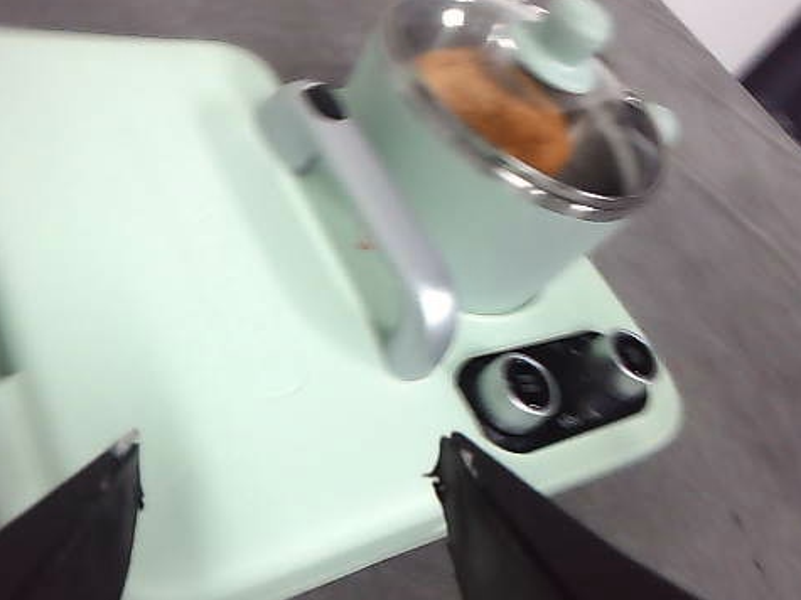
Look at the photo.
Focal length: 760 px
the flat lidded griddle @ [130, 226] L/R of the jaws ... left
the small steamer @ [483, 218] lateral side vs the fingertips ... right
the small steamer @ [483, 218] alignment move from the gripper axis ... right 8.4 centimeters, down 2.4 centimeters
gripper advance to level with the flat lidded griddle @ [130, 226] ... 18.1 centimeters
